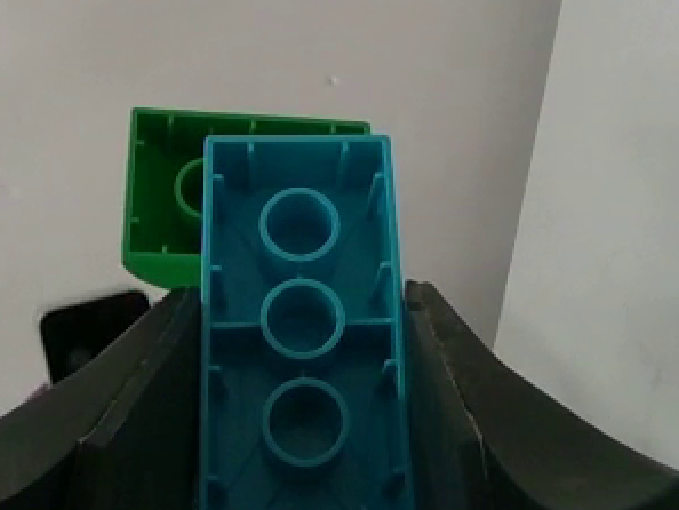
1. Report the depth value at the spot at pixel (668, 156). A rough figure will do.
Its depth is about 48cm.
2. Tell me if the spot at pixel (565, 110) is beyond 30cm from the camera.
yes
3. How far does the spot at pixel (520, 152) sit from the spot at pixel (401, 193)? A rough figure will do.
11cm or so.
